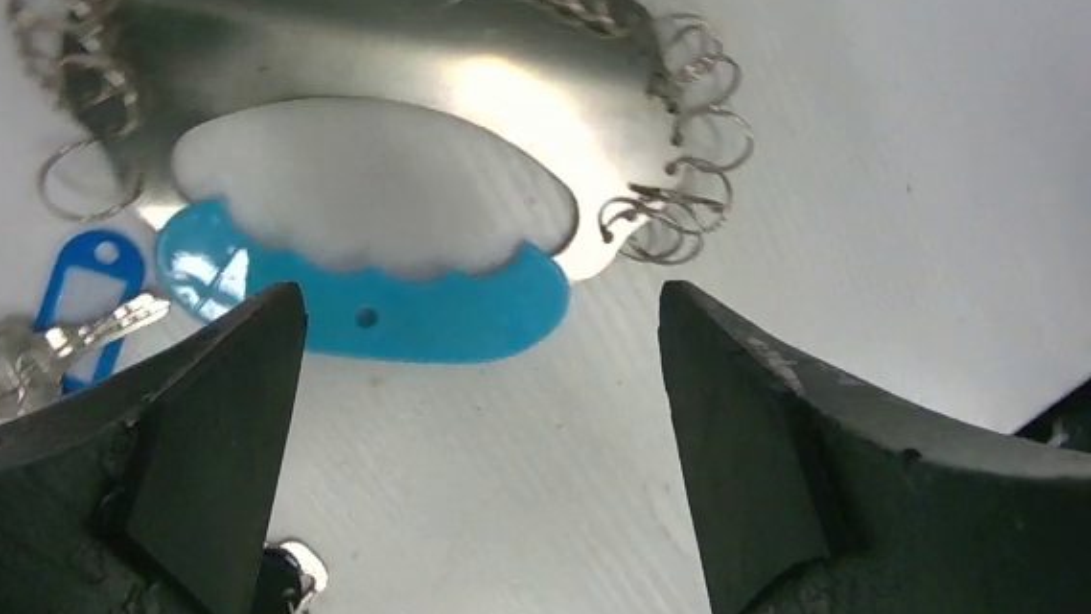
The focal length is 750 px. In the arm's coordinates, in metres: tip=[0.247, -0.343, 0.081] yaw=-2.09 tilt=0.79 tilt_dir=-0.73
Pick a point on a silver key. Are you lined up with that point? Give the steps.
Silver key: at (14, 365)
Where the gripper would land if it went straight down: (431, 244)
Error right in the image ≈ -0.113 m
Error up in the image ≈ -0.029 m
Image right, in the arm's axes = (cos(yaw), sin(yaw)) = (cos(-2.09), sin(-2.09)) = (-0.496, -0.868)
Image up, in the arm's axes = (-sin(yaw), cos(yaw)) = (0.868, -0.496)
Move = error right × image right + error up × image up = -0.113 × (-0.496, -0.868) + (-0.029) × (0.868, -0.496) = (0.031, 0.112) m
Target = tip + move = (0.247, -0.343) + (0.031, 0.112) = (0.278, -0.231) m
Length of the move = √(0.031² + 0.112²) = 0.116 m
Lined up (within 0.02 m)? 0.116 ≥ 0.02, so no
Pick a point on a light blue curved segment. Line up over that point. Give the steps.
Light blue curved segment: at (365, 313)
Where the gripper would land if it went straight down: (431, 244)
Error right in the image ≈ -0.020 m
Error up in the image ≈ -0.019 m
Image right, in the arm's axes = (cos(yaw), sin(yaw)) = (cos(-2.09), sin(-2.09)) = (-0.496, -0.868)
Image up, in the arm's axes = (-sin(yaw), cos(yaw)) = (0.868, -0.496)
Move = error right × image right + error up × image up = -0.020 × (-0.496, -0.868) + (-0.019) × (0.868, -0.496) = (-0.007, 0.027) m
Target = tip + move = (0.247, -0.343) + (-0.007, 0.027) = (0.240, -0.316) m
Length of the move = √((-0.007)² + 0.027²) = 0.028 m
Lined up before moving (within 0.02 m)? 0.028 ≥ 0.02, so no
